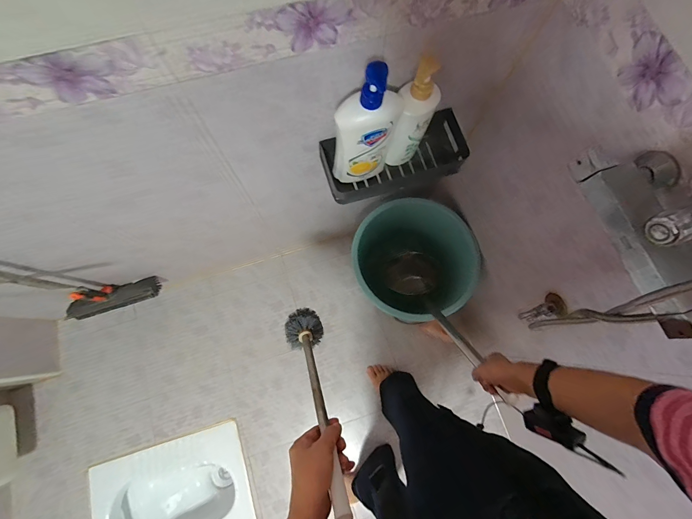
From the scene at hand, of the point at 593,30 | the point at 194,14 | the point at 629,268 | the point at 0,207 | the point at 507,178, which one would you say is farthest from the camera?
the point at 507,178

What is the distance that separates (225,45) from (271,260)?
34.92 inches

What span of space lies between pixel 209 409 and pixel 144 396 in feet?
0.751

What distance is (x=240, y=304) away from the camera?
3.885 feet

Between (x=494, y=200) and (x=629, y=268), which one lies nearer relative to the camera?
(x=629, y=268)

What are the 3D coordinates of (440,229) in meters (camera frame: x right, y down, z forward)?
(0.302, -0.096, 0.994)

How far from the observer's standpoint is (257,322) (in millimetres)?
1183

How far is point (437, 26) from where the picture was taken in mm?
471

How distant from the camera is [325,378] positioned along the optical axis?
1120mm

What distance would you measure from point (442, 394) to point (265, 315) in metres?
0.723

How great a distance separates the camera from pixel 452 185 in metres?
0.946

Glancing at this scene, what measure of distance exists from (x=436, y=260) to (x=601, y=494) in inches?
26.62

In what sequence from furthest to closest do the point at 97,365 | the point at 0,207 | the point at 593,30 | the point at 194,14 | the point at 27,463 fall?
the point at 97,365
the point at 27,463
the point at 0,207
the point at 593,30
the point at 194,14

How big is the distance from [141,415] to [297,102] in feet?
3.722

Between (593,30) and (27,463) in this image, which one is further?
(27,463)

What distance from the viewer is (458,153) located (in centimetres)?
70.1

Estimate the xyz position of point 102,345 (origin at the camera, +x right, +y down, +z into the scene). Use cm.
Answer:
(-88.8, 31.4, 113.3)

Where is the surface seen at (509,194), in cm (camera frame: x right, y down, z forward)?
(38.4, -15.2, 73.2)

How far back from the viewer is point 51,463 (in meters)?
0.970

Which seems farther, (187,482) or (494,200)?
(187,482)

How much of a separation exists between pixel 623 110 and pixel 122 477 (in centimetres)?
163.7

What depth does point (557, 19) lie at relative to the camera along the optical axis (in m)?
0.502

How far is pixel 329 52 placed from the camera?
454mm
